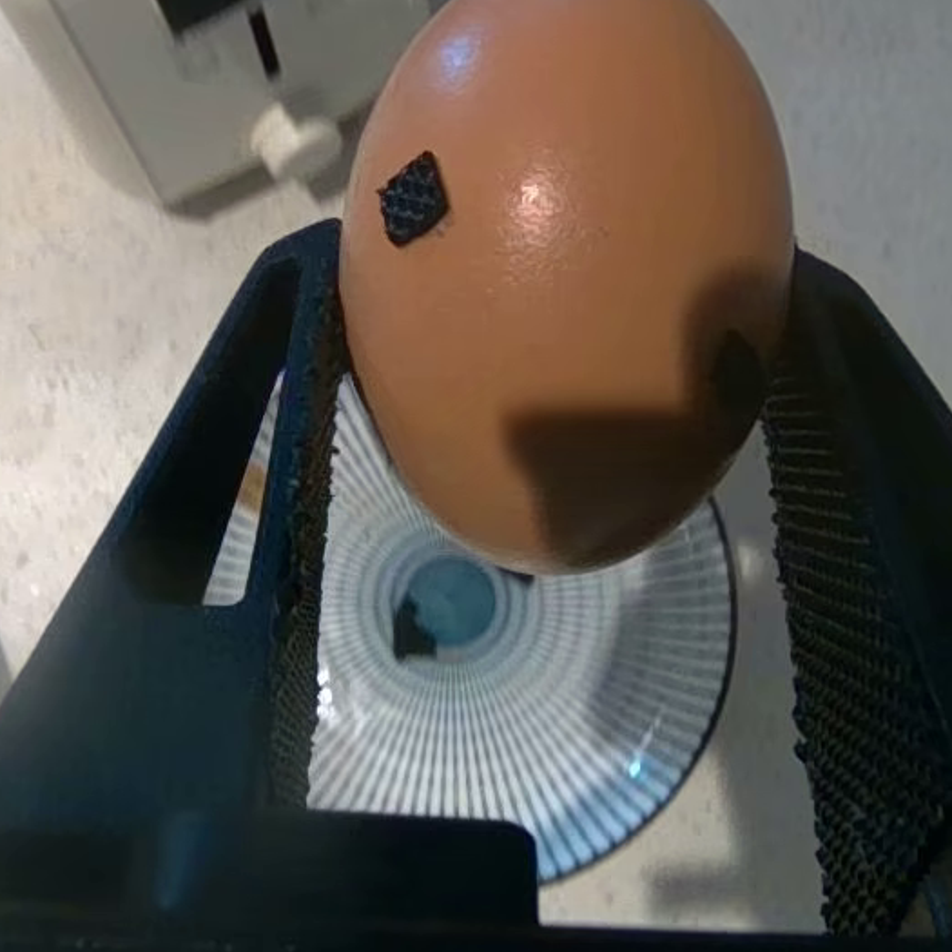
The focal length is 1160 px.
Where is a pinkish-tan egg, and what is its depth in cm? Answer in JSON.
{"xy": [566, 254], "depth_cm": 9.1}
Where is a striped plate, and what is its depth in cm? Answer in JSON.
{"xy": [548, 748], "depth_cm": 37.4}
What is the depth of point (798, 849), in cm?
37.7
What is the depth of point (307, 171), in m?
0.428
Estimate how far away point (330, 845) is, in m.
0.063
